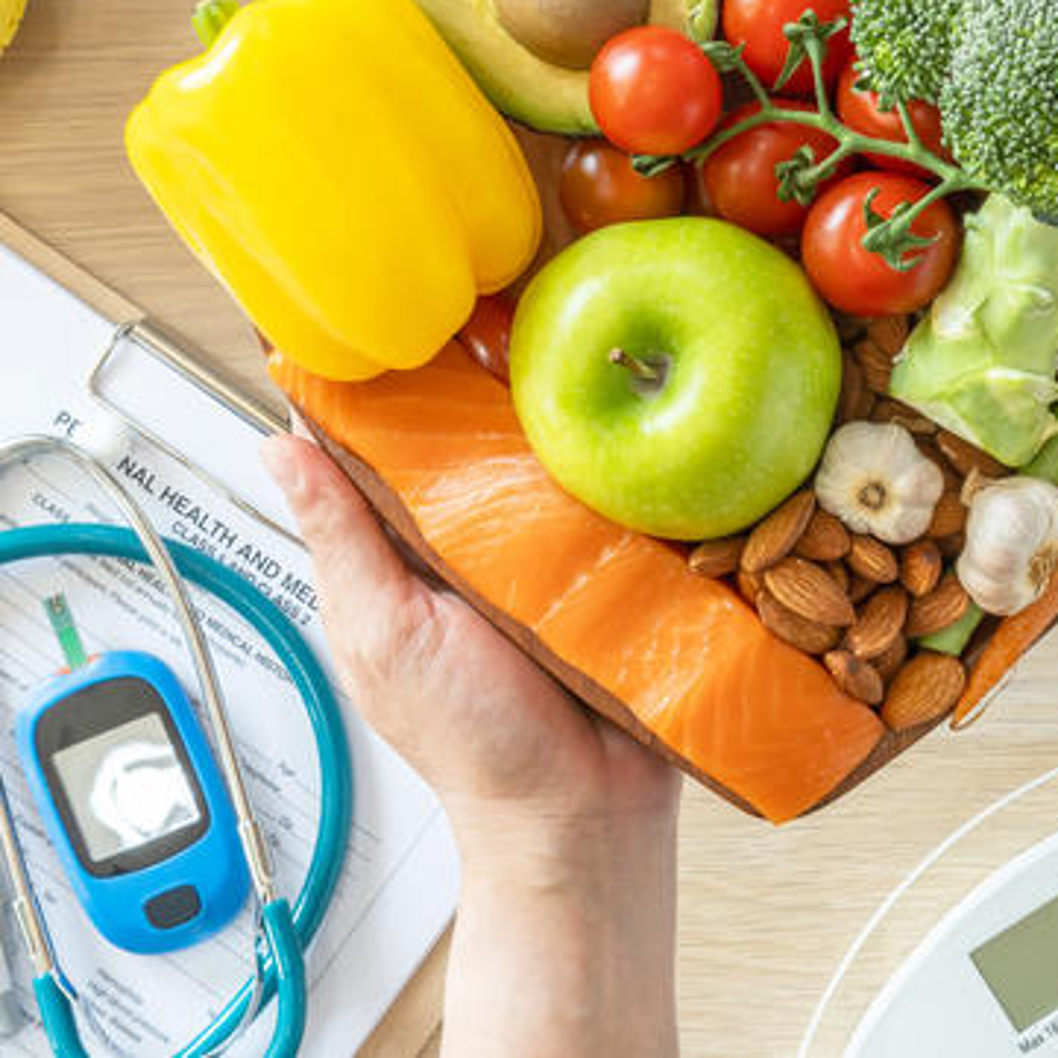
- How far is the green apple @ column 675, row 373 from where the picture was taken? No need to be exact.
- ~50 cm
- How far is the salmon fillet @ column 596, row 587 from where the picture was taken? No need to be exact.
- ~51 cm
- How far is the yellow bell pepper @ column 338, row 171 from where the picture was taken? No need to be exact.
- ~50 cm
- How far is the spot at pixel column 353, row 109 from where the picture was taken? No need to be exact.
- ~50 cm
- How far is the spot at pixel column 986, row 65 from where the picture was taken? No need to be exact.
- ~47 cm
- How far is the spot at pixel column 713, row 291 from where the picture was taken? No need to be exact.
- ~50 cm
